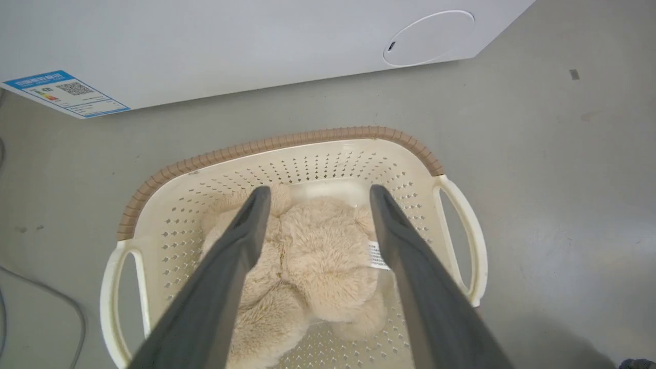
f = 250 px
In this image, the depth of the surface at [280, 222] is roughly 28cm.
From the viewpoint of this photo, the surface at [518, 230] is 38cm away.
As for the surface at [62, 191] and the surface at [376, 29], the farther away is the surface at [62, 191].
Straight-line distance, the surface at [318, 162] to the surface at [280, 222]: 8cm.
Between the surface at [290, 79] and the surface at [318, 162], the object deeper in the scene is the surface at [290, 79].
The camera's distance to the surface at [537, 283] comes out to 37cm.
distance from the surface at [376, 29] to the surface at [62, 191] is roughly 52cm
